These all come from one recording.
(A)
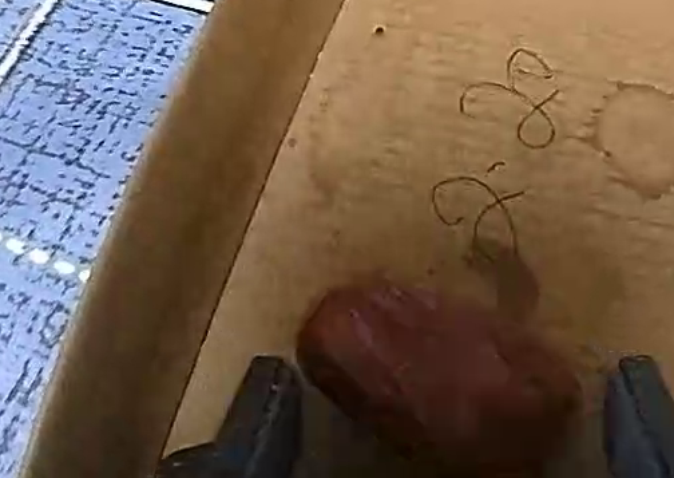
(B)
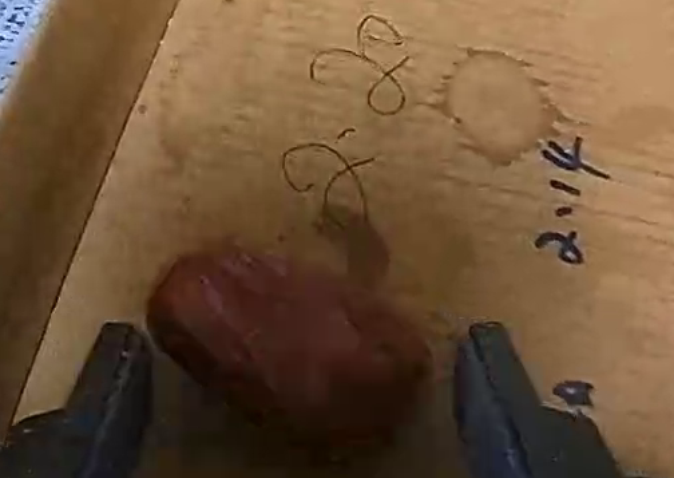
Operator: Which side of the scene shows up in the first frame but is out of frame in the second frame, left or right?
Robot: left
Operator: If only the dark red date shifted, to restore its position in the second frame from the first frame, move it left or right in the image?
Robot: left
